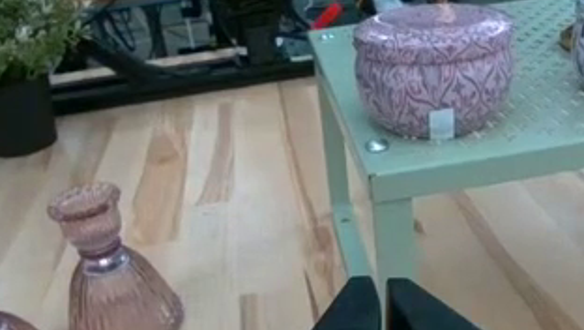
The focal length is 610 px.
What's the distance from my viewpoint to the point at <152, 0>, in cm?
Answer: 168.3 centimeters
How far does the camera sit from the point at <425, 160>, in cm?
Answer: 22.2 centimeters
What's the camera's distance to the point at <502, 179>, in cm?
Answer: 22.3 centimeters
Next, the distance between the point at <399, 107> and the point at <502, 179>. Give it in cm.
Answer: 4.7 centimeters
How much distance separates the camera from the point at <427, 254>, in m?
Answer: 0.395 meters
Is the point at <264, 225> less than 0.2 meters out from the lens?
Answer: no
